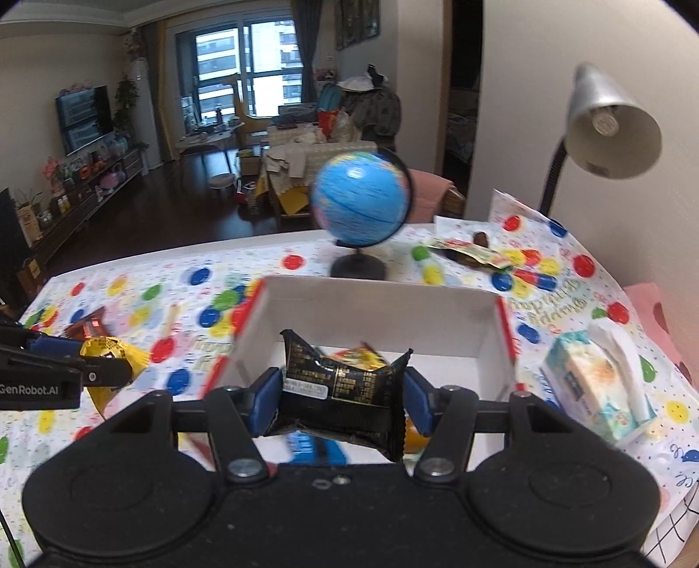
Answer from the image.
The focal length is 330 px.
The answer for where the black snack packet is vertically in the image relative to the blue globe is down.
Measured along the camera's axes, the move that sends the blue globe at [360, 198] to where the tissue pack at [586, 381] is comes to 24.9 centimetres to the right, 22.3 centimetres down and 12.9 centimetres back.
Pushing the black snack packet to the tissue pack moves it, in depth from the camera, farther
